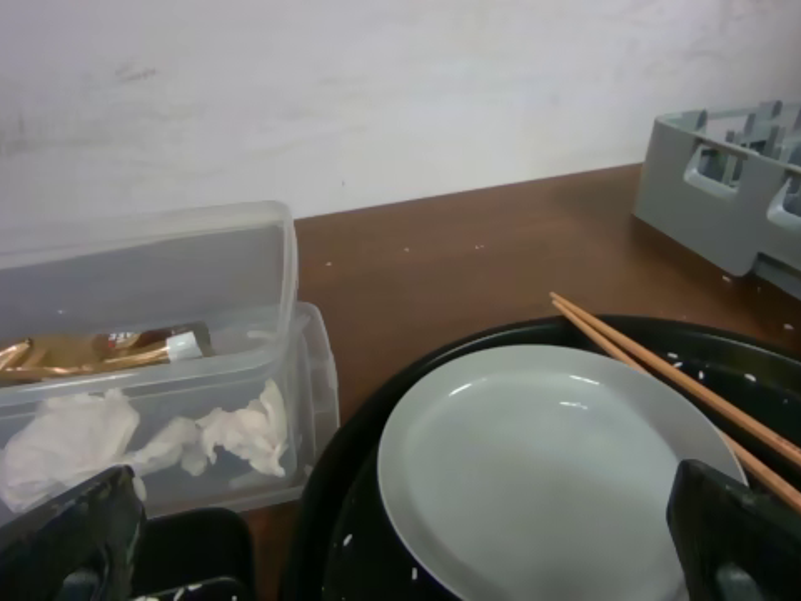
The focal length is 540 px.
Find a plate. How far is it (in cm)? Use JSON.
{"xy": [536, 443], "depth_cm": 32.1}
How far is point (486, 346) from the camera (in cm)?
37.8
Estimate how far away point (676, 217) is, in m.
0.53
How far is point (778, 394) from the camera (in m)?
0.35
